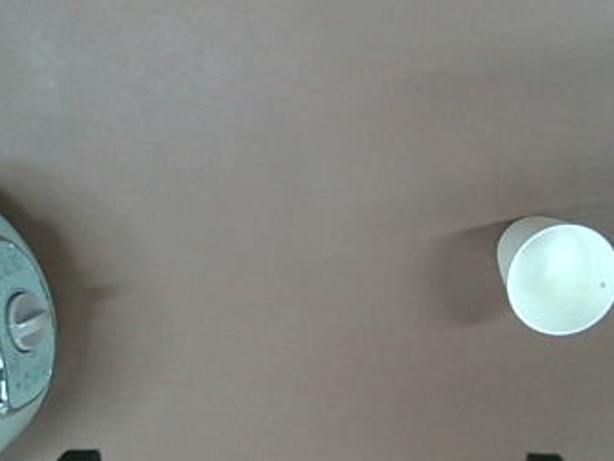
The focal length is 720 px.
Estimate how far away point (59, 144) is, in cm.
54.1
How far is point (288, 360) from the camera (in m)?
0.58
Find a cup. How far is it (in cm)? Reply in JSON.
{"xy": [559, 268], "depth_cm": 48.5}
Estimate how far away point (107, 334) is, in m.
0.57
